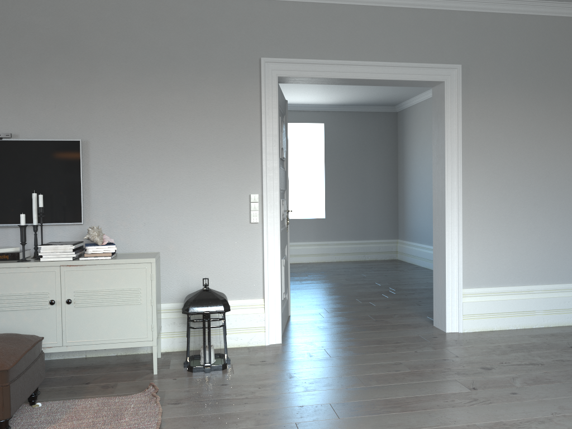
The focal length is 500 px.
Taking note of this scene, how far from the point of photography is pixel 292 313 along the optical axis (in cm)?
485

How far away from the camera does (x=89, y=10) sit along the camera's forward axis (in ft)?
11.7

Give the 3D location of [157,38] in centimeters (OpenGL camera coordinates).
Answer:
(-95, 127, -366)

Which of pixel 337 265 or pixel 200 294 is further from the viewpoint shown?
pixel 337 265

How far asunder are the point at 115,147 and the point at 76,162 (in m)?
0.29

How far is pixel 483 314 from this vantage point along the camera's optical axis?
413 cm

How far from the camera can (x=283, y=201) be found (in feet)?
13.9

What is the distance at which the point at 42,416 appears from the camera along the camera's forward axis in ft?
8.41

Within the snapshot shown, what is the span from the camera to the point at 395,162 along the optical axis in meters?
8.92

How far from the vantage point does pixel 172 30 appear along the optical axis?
3678mm

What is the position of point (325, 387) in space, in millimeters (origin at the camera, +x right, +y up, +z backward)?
(238, -1050, -2955)

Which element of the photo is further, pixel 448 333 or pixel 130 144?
pixel 448 333

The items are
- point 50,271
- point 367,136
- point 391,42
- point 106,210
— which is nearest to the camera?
point 50,271

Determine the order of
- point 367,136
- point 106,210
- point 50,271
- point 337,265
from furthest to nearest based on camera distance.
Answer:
1. point 367,136
2. point 337,265
3. point 106,210
4. point 50,271

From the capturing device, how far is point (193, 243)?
3.74 metres

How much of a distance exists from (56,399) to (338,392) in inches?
63.9

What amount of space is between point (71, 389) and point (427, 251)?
5.97 m

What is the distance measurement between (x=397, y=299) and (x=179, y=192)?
2.88 metres

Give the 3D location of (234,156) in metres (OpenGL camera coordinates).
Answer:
(-0.39, 0.42, -3.78)

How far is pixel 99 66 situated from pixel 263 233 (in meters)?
1.72

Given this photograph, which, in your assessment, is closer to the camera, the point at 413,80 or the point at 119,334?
the point at 119,334

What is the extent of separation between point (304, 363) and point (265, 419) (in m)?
0.89

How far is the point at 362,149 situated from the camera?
881cm
